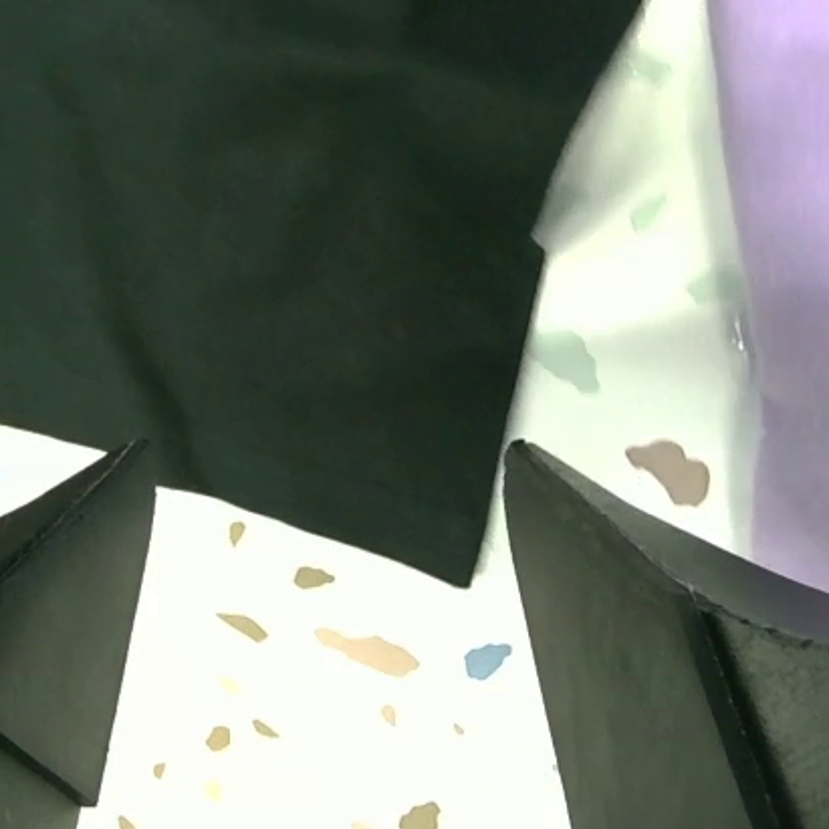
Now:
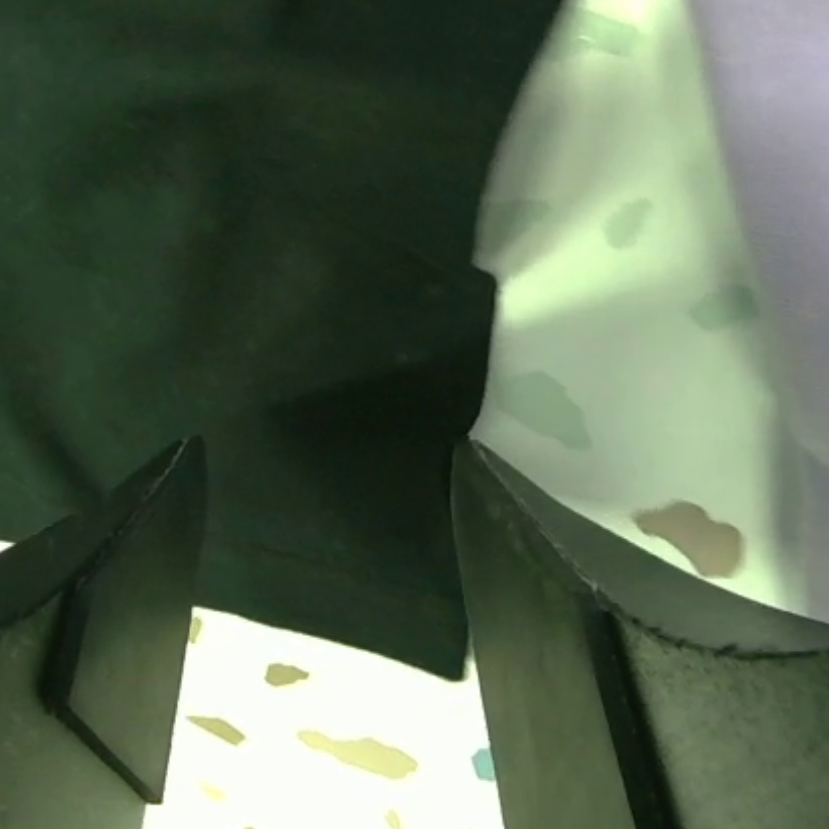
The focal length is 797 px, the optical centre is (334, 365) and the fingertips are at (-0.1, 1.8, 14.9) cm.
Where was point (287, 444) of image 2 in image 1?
[350, 374]
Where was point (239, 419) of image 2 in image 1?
[311, 348]
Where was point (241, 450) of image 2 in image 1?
[308, 376]
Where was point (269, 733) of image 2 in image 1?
[289, 631]
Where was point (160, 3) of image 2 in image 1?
[310, 2]
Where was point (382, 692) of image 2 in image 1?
[396, 597]
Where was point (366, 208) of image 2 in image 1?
[451, 185]
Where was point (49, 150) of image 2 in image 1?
[191, 108]
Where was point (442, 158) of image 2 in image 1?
[521, 152]
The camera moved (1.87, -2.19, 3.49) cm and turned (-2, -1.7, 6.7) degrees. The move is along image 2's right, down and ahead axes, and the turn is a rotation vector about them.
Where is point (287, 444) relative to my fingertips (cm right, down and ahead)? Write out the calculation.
Same point in image 1: (350, 374)
Lens distortion: small
Corrected for the turn = (350, 374) rotated by (2, 1.7, -6.7) degrees = (373, 343)
Disparity in y = 343 − 444 = -101 px
Pixels from centre = 343 − 365 = -22 px
Depth = (focal length × move down − pixels from centre × move ahead) ÷ disparity = (797 × (-2.19) − (-22) × 3.49) ÷ (-101) = (-1745.43 − (-76.78)) ÷ (-101) = -1668.65 ÷ (-101) = 16.5 cm
Right of the camera = (x − centre x) × depth ÷ focal length = (287 − 334) × 16.5 ÷ 797 = -1.0 cm
Down from the camera = (y − centre y) × depth ÷ focal length = (444 − 365) × 16.5 ÷ 797 = 1.6 cm
Offset = (right, down, depth) − fingertips = (-1.0, 1.6, 16.5) − (-0.1, 1.8, 14.9) = (-0.9, -0.2, 1.6) cm
Is that point where the fingertips would close? maybe
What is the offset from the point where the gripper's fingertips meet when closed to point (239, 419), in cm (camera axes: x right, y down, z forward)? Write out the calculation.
Same point in image 1: (311, 348)
Lens distortion: small
Corrected for the turn = (311, 348) rotated by (2, 1.7, -6.7) degrees = (331, 322)
Disparity in y = 322 − 419 = -97 px
Pixels from centre = 322 − 365 = -43 px
Depth = (focal length × move down − pixels from centre × move ahead) ÷ disparity = (797 × (-2.19) − (-43) × 3.49) ÷ (-97) = (-1745.43 − (-150.07)) ÷ (-97) = -1595.36 ÷ (-97) = 16.4 cm
Right of the camera = (x − centre x) × depth ÷ focal length = (239 − 334) × 16.4 ÷ 797 = -2.0 cm
Down from the camera = (y − centre y) × depth ÷ focal length = (419 − 365) × 16.4 ÷ 797 = 1.1 cm
Offset = (right, down, depth) − fingertips = (-2.0, 1.1, 16.4) − (-0.1, 1.8, 14.9) = (-1.9, -0.7, 1.5) cm
Is that point where the fingertips would close? no
